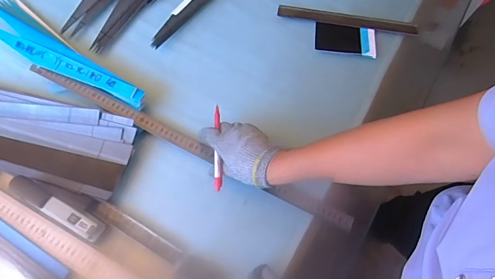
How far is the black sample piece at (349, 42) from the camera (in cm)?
72.7
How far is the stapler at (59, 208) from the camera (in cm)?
53.8
